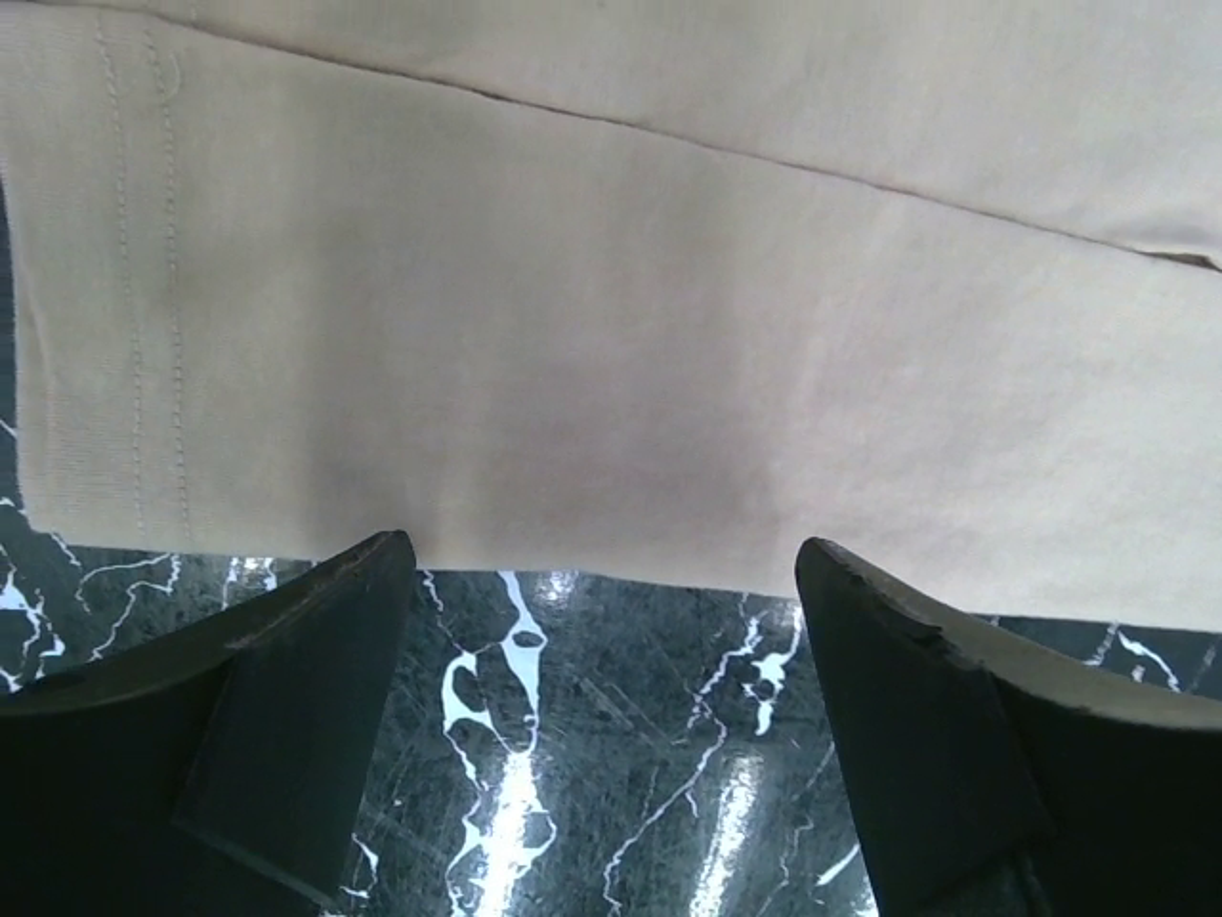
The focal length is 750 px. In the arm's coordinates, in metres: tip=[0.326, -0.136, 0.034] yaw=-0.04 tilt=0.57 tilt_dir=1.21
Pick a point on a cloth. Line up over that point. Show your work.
Cloth: at (337, 300)
Spot straight below the gripper: (586, 519)
Offset right in the image ≈ -0.050 m
Offset up in the image ≈ 0.049 m
Image right, in the arm's axes = (cos(yaw), sin(yaw)) = (cos(-0.04), sin(-0.04)) = (0.999, -0.040)
Image up, in the arm's axes = (-sin(yaw), cos(yaw)) = (0.040, 0.999)
Move = offset right × image right + offset up × image up = -0.050 × (0.999, -0.040) + 0.049 × (0.040, 0.999) = (-0.048, 0.051) m
Goal = tip + move = (0.326, -0.136) + (-0.048, 0.051) = (0.278, -0.085) m
Distance to move = √((-0.048)² + 0.051²) = 0.070 m
Lined up before moving (within 0.02 m)? 0.070 ≥ 0.02, so no
